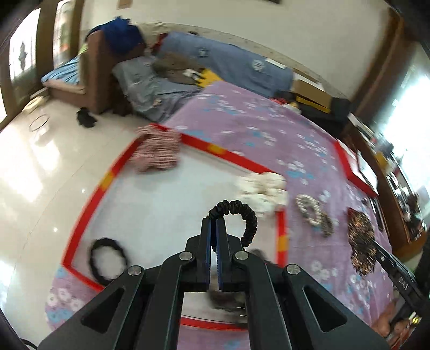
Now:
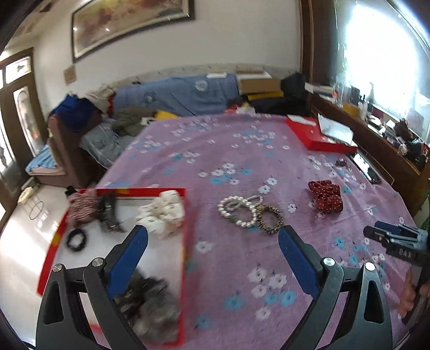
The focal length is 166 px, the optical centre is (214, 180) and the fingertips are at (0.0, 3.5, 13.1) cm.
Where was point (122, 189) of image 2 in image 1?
[216, 146]
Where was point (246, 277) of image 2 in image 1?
[310, 266]
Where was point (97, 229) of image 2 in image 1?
[177, 184]
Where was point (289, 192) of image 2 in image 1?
[336, 209]
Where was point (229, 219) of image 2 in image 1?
[302, 214]
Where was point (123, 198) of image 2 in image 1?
[211, 156]
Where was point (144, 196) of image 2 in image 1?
[236, 164]
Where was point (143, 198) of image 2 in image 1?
[234, 165]
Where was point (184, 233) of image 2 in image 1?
[281, 218]
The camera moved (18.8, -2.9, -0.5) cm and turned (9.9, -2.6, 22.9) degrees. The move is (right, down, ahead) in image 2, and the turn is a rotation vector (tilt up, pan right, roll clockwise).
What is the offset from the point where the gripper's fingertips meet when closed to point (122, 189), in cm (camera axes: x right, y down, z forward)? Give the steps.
In image 1: (216, 146)
Lens distortion: too large to triangulate
Estimated depth ≈ 30.1 cm
Right of the camera ≈ -18.7 cm
Down from the camera ≈ 1.8 cm
From the fingertips = (right, down, depth) − fingertips = (-18.7, 1.8, 30.1) − (0.0, 3.5, 13.1) = (-18.7, -1.7, 17.0) cm
Between the fingers? no
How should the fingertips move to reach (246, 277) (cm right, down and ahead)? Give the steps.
In image 1: (310, 266)
Lens distortion: too large to triangulate
Estimated depth ≈ 20.1 cm
Right of the camera ≈ 4.5 cm
Down from the camera ≈ 13.7 cm
From the fingertips = (right, down, depth) − fingertips = (4.5, 13.7, 20.1) − (0.0, 3.5, 13.1) = (4.5, 10.2, 7.0) cm
Between the fingers? no
